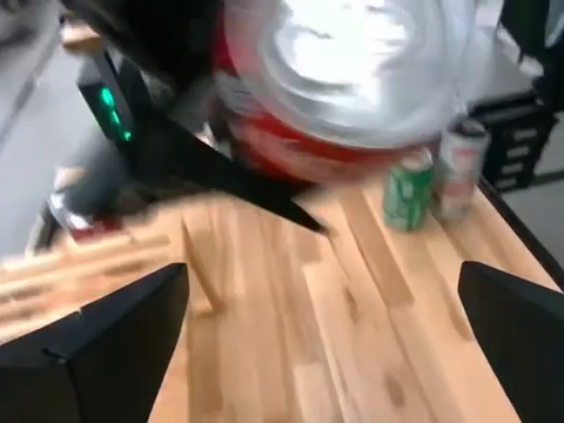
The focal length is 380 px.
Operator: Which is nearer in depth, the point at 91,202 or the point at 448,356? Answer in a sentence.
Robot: Checking the point at 91,202 against the point at 448,356, the one with less depth is the point at 91,202.
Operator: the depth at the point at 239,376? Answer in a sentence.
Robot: In camera coordinates, the point at 239,376 has a depth of 15.3 inches.
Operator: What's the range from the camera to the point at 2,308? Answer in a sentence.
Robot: Measured from the camera, the point at 2,308 is 14.9 inches away.
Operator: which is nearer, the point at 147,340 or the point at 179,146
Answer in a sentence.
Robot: In this photo, of the point at 147,340 and the point at 179,146, the one closer to the camera is the point at 147,340.
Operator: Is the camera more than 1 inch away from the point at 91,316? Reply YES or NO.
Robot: YES.
